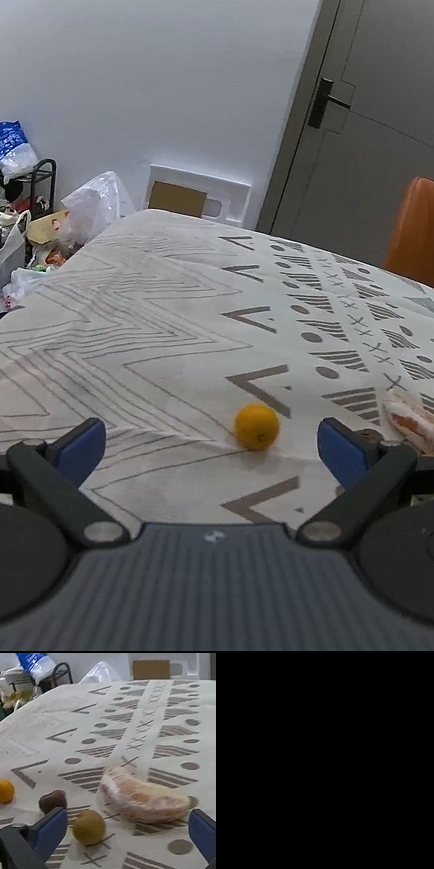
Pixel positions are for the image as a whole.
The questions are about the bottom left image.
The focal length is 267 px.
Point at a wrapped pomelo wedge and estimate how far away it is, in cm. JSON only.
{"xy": [144, 800], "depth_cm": 20.9}
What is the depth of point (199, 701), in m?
0.38
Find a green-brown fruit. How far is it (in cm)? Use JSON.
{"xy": [89, 827], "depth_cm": 19.1}
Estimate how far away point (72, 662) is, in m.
1.85
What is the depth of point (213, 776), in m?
0.24
